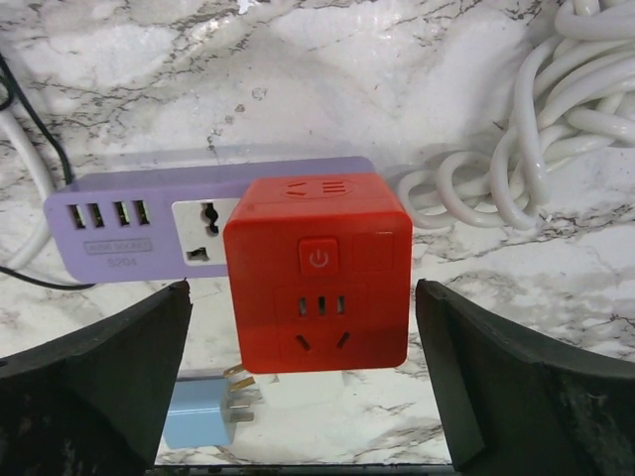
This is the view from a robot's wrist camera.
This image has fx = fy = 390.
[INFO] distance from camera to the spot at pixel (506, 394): 8 cm
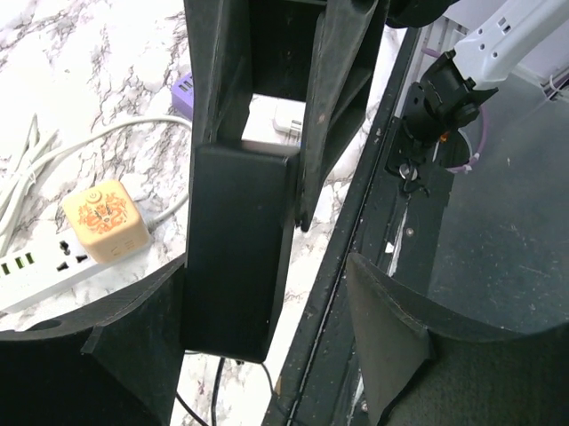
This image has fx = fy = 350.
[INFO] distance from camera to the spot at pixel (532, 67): 70 cm
